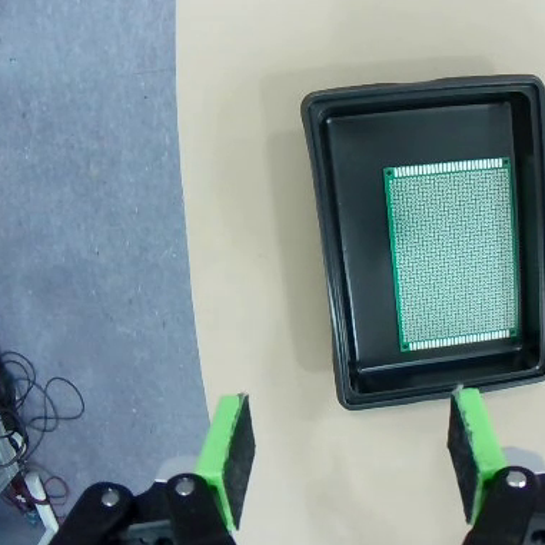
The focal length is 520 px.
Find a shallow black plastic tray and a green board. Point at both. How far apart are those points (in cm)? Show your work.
Shallow black plastic tray: pixel (365, 129), depth ≈ 29.8 cm
Green board: pixel (451, 208), depth ≈ 31.2 cm
Offset in the image plane ≈ 7.0 cm
Depth offset = 31.2 - 29.8 = 1.4 cm
Distance = sqrt(offset in the image plane^2 + depth offset^2) = sqrt(7.0^2 + 1.4^2) = 7.1 cm
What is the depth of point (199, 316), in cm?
32.7
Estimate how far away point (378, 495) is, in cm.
36.5
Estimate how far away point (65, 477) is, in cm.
136.5
